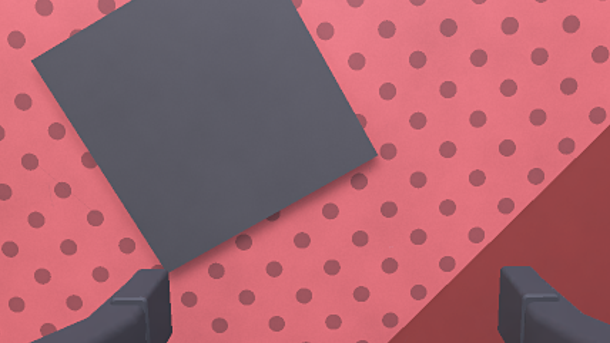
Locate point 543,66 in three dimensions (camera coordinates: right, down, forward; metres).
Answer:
(0.100, -0.044, 0.255)

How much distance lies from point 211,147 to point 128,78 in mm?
43

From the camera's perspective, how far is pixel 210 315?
0.908 feet

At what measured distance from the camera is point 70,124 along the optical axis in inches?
10.41

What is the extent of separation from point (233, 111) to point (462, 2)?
10.5 cm

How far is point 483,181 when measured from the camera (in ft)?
0.865

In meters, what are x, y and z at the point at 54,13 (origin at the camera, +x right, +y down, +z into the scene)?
(-0.103, -0.065, 0.257)

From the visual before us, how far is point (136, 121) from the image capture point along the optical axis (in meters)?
0.258

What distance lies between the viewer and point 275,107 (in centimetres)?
25.5

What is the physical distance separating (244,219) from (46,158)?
0.089 meters

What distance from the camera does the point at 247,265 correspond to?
272 millimetres

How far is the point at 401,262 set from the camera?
270mm

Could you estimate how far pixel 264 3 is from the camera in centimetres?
24.9

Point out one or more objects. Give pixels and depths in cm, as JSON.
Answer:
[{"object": "tile", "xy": [207, 103], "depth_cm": 25.6}]
